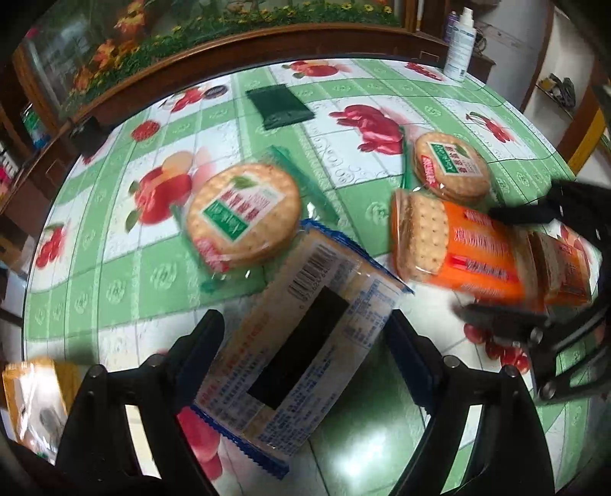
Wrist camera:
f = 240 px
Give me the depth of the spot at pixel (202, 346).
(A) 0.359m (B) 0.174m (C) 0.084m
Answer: C
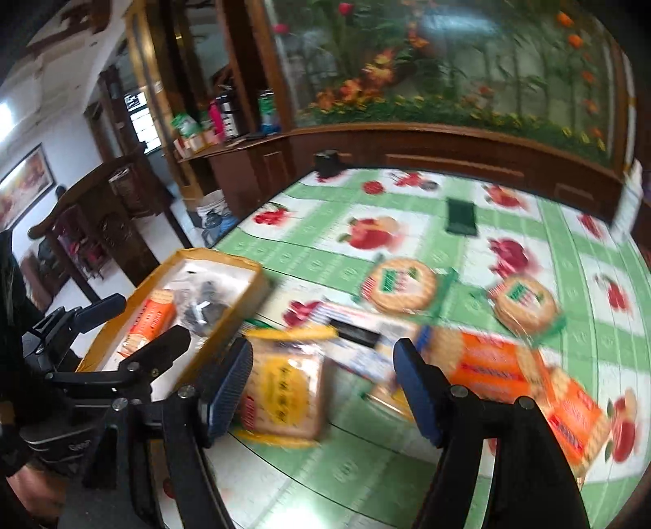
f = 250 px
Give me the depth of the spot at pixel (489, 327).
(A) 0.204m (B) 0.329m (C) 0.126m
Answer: A
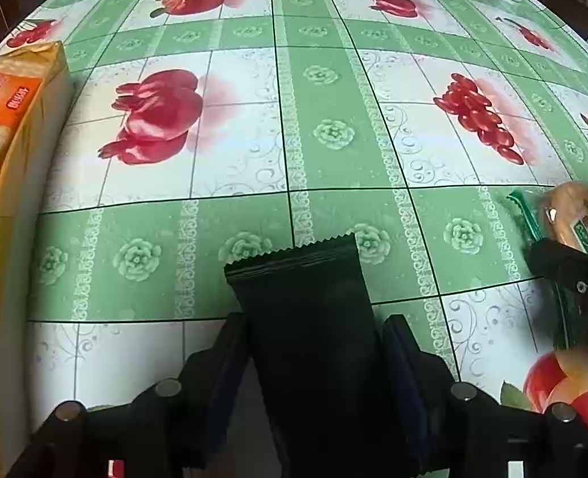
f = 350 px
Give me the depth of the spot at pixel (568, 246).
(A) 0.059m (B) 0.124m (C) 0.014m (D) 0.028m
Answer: B
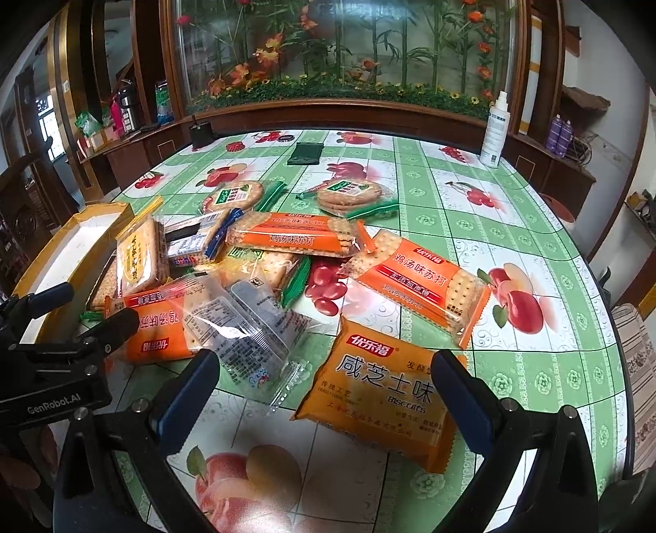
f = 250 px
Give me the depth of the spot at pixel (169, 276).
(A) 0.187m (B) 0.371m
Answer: A
